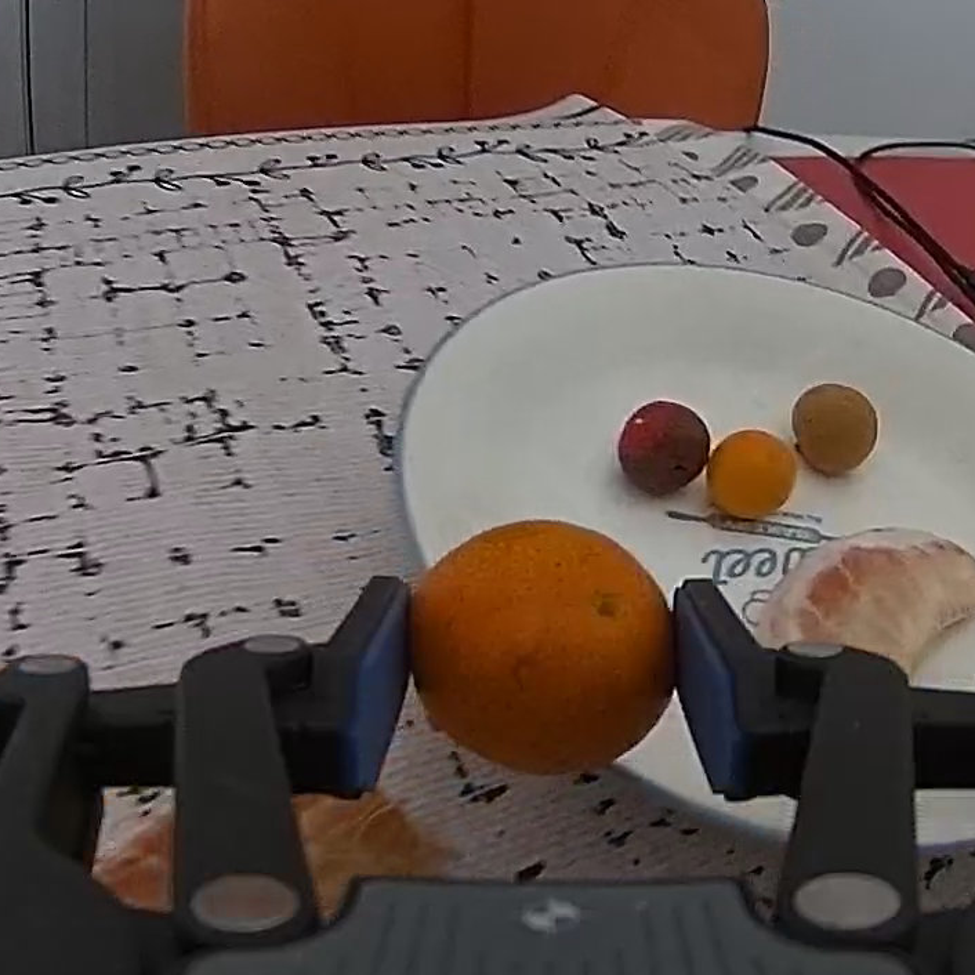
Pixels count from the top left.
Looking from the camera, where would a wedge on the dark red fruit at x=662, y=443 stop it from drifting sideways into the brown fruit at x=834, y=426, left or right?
right
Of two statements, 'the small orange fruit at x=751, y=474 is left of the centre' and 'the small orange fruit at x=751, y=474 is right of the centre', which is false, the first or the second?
the first
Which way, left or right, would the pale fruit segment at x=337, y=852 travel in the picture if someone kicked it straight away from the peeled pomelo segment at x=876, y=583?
left
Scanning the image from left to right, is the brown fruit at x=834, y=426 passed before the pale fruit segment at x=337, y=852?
no
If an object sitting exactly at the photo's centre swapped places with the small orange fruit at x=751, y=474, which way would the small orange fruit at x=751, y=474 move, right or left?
left
